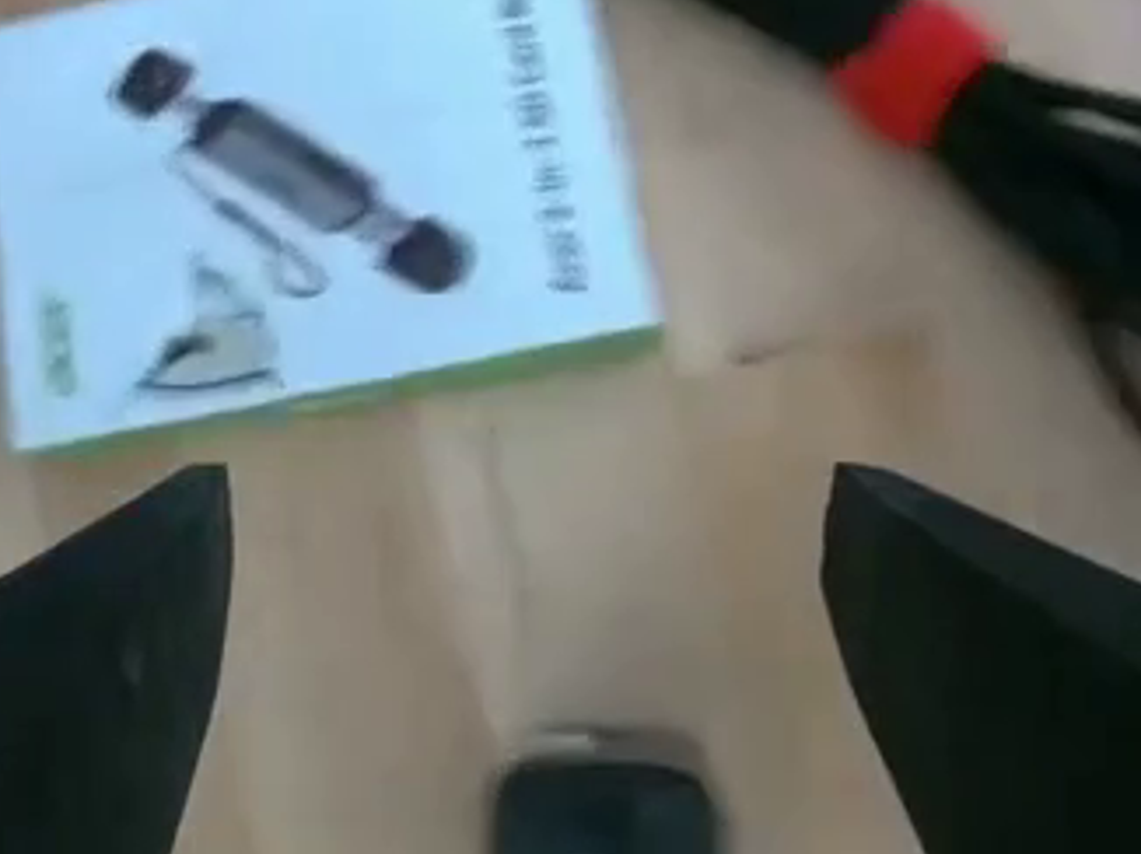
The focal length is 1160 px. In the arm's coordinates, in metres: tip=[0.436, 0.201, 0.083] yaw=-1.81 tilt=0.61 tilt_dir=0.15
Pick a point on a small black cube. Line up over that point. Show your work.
Small black cube: pixel (600, 845)
Going straight down, the gripper lands at: (648, 546)
Gap right in the picture ~ -0.004 m
Gap up in the picture ~ -0.039 m
Picture right, in the arm's axes = (cos(yaw), sin(yaw)) = (cos(-1.81), sin(-1.81)) = (-0.237, -0.972)
Picture up, in the arm's axes = (-sin(yaw), cos(yaw)) = (0.972, -0.237)
Move = gap right * picture right + gap up * picture up = -0.004 * (-0.237, -0.972) + (-0.039) * (0.972, -0.237) = (-0.037, 0.013) m
Target = tip + move = (0.436, 0.201) + (-0.037, 0.013) = (0.399, 0.214) m
Length of the move = sqrt((-0.037)**2 + 0.013**2) = 0.039 m
Lined up before moving (within 0.02 m)? 0.039 >= 0.02, so no
